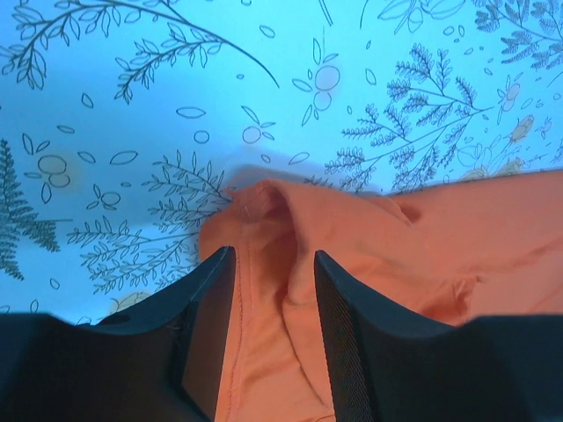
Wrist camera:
Input: Tell me by how much the orange-red t-shirt near (422, 236) is farther from the camera than the floral cloth near (176, 89). Report lengths in millimetres. Format: JSON
Output: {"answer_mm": 99}
Input: depth from camera for the point at (440, 135)
Report lengths in millimetres. Format: JSON
Output: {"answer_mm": 206}
Input: depth check: the point at (537, 22) vs the point at (26, 41), which is farther
Format: JSON
Output: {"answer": "point at (537, 22)"}
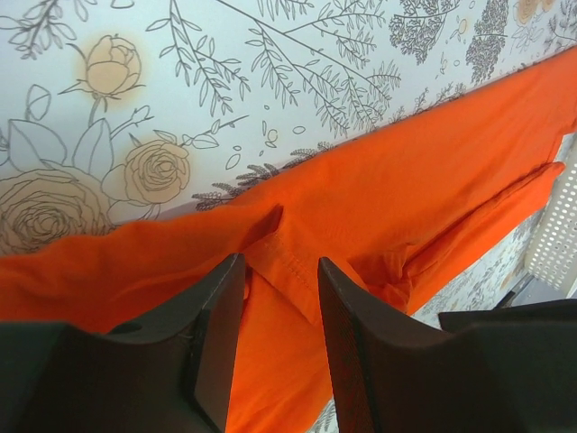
Input: depth from camera for the shirt near (406, 180)
Report lengths in millimetres. Format: JSON
Output: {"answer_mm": 253}
Input: depth check: the point at (325, 69) vs the point at (50, 152), which is farther
Format: JSON
Output: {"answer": "point at (325, 69)"}
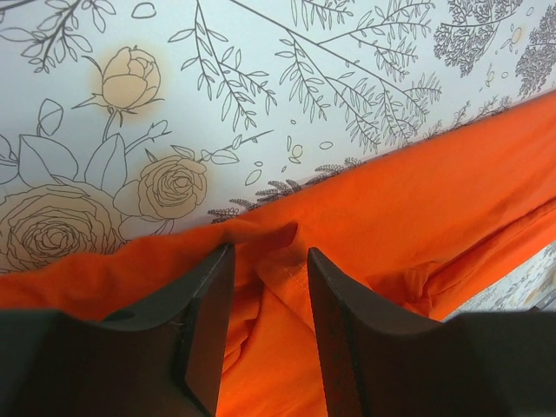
Input: depth from camera for the shirt near (417, 226)
Report lengths in millimetres. Format: JSON
Output: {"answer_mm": 228}
Input: depth check: the point at (463, 150) vs the point at (261, 33), which is farther
Format: JSON
Output: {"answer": "point at (463, 150)"}
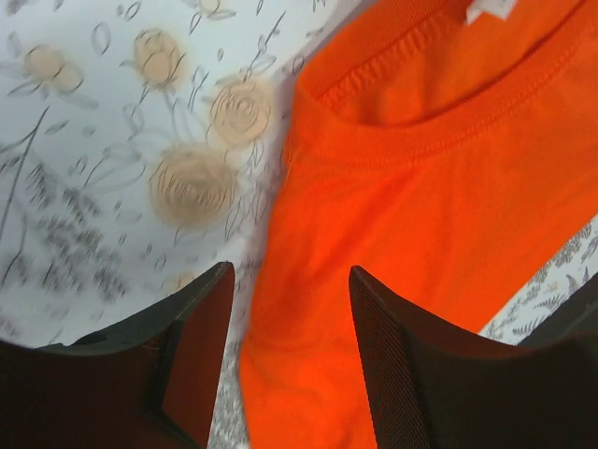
Input: depth from camera for the orange fabric near (411, 187)
Report lengths in millimetres. Format: JSON
Output: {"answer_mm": 201}
Input: depth check: the point at (118, 263) vs the point at (18, 352), which is farther
Format: JSON
Output: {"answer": "point at (118, 263)"}
